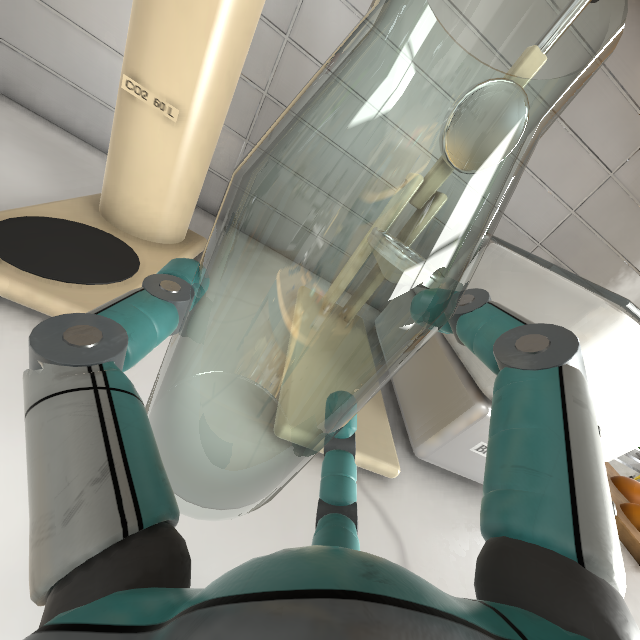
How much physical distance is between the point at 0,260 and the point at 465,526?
48.6cm

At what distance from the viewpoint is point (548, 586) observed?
0.120ft

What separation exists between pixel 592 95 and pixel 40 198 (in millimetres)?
824

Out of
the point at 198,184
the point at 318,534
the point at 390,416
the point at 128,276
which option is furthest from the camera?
the point at 390,416

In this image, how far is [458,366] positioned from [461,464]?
4.55 inches

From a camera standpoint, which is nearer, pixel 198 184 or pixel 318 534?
pixel 318 534

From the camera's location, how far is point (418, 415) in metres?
0.337

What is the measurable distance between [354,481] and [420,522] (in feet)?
0.636

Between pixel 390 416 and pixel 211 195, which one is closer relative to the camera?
pixel 390 416

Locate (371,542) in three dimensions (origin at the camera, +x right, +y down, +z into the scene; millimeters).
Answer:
(42, 182, 219)

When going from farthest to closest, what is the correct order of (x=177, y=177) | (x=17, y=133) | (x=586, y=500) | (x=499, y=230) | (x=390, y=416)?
1. (x=499, y=230)
2. (x=17, y=133)
3. (x=390, y=416)
4. (x=177, y=177)
5. (x=586, y=500)

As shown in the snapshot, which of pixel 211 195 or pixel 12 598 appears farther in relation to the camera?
pixel 211 195

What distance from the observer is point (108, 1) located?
1.293 feet

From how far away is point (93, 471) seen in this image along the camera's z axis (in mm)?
45

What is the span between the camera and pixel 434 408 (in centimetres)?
32.0

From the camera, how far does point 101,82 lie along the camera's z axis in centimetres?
44.2

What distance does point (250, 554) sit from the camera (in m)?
0.171

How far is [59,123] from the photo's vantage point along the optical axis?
471 millimetres

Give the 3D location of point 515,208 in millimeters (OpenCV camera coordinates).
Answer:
(392, -224, 540)

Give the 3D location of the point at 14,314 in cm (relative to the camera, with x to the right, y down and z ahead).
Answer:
(-23.1, -0.4, 20.3)

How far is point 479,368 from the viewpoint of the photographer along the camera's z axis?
0.975 ft

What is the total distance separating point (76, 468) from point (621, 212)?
2.797 ft

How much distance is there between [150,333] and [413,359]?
1.218ft
